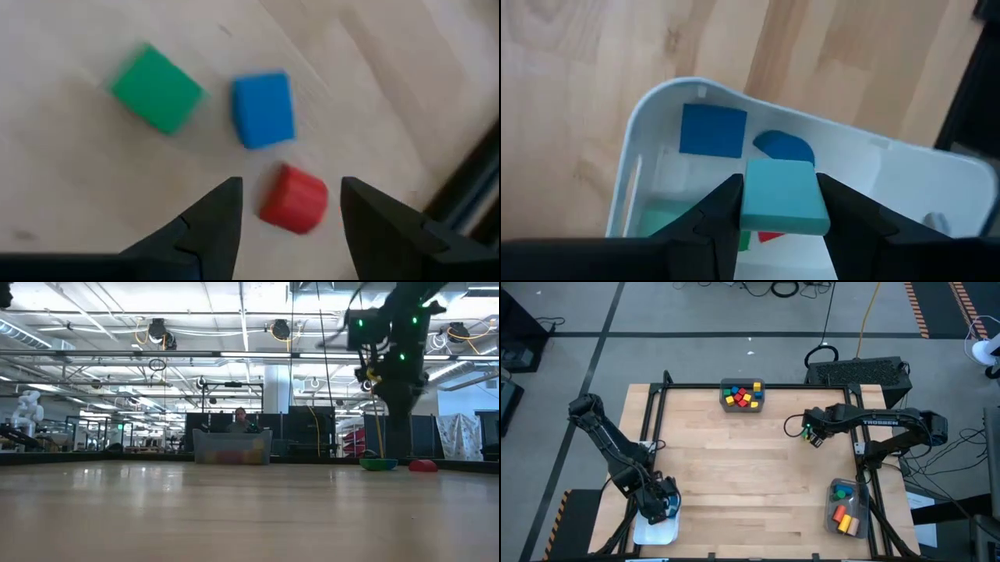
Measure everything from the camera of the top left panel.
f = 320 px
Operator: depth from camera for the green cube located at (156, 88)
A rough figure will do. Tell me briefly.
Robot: Around 0.16 m.
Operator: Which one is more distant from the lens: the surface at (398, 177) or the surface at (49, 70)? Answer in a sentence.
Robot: The surface at (398, 177) lies farther out.
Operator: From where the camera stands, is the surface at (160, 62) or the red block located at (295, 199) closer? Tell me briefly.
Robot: Going with the surface at (160, 62).
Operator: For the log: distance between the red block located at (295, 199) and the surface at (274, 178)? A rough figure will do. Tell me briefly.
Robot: Looks like 0.02 m.
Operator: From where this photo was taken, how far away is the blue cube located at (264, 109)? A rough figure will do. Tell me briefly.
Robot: 0.17 m, roughly.
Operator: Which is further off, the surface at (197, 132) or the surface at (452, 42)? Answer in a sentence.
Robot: That would be the surface at (452, 42).
